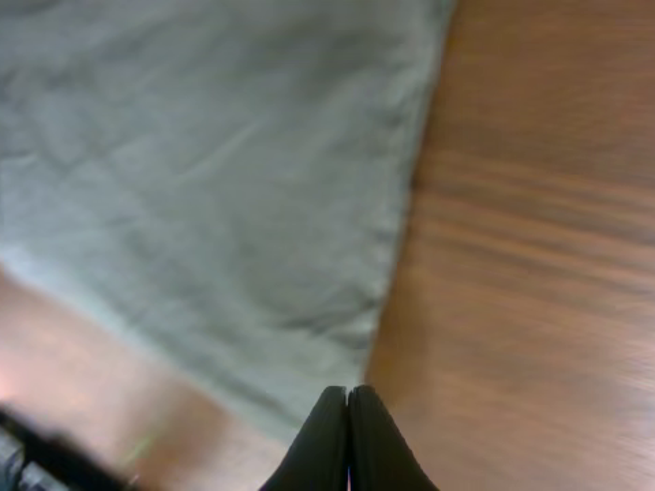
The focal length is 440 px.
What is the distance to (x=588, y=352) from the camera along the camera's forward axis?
6.67 inches

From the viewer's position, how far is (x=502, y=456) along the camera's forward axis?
8.07 inches

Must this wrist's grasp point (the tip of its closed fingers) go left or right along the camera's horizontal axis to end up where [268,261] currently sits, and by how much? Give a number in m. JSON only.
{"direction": "left", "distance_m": 0.036}

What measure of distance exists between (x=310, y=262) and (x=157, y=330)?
0.151m

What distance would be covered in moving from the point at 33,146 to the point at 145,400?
0.679 feet

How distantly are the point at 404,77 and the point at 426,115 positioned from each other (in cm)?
1.8

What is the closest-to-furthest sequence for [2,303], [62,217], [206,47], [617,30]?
[617,30], [206,47], [62,217], [2,303]

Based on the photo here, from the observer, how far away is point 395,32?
172 millimetres

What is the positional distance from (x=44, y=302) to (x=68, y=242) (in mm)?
90

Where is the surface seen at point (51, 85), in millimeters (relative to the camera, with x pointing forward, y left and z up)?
(290, 177, 103)

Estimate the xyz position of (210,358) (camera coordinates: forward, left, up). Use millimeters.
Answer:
(296, 76, -74)

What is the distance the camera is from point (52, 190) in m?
0.329

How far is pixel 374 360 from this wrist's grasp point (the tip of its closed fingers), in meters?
0.135

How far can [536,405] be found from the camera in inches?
7.38

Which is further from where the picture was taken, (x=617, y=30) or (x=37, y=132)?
(x=37, y=132)

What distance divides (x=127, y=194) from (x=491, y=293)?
22.7 cm

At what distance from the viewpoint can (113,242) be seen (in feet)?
1.018

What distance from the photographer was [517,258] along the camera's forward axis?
6.80 inches

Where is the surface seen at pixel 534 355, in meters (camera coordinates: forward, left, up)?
(0.181, -0.087, -0.046)

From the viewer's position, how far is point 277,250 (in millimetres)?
238

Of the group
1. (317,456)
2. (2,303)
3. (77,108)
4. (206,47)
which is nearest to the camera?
(317,456)

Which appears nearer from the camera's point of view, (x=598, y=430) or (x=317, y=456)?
(x=317, y=456)

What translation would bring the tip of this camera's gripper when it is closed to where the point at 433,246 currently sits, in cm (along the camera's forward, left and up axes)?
(9.5, -4.1, 3.4)

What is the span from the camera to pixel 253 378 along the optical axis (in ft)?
0.920

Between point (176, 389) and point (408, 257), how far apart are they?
8.69 inches

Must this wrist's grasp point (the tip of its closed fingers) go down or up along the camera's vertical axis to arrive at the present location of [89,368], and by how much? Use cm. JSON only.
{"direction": "down", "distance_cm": 7.2}

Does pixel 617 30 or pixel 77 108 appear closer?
pixel 617 30
